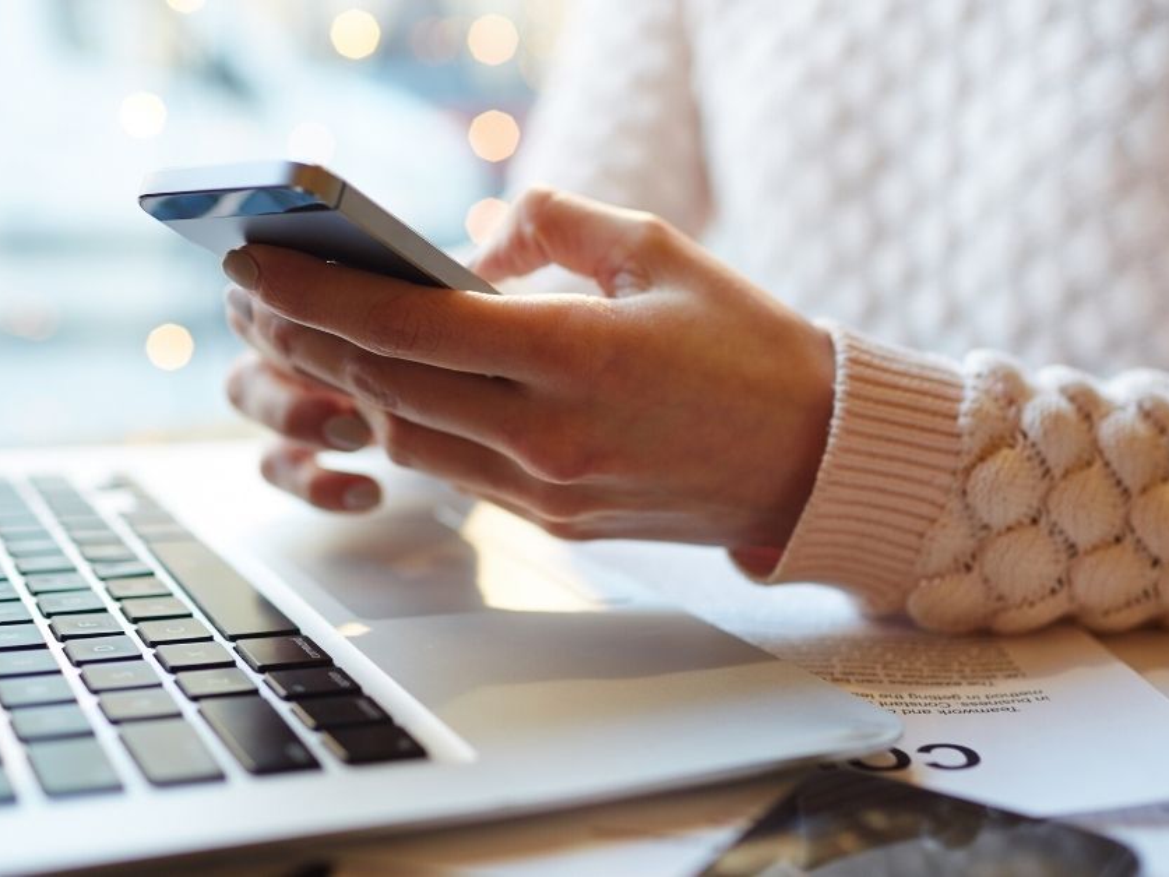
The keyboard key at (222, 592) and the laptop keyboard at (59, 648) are 0.057 metres apart.
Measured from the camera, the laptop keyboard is 0.401 metres away.
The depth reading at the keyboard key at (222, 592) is 0.451 metres.
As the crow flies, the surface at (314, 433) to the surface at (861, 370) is 0.171 metres.
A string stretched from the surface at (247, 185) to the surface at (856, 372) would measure 0.164 metres.
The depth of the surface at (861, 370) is 0.462 metres.
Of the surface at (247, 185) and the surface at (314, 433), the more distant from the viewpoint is the surface at (314, 433).
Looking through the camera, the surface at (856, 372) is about 0.461 metres away.
